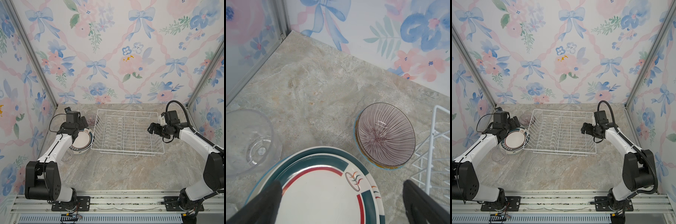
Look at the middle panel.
From the wrist camera, does the purple-striped bowl at (385, 135) show up left or right of the gripper?
=> right
Relative to the gripper, how far over to the left or right is the yellow-blue bowl at (380, 166)? In centimeters, please. Digits only. Use signs: + is right.
=> 6.8
How far ahead, along the approach direction, is the yellow-blue bowl at (380, 166) from the gripper fingers? In centimeters, please. Digits only.
=> 9.6
Looking down the gripper's axis, how far ahead of the tips is the purple-striped bowl at (385, 135)? In centimeters, please. Digits only.
=> 16.7
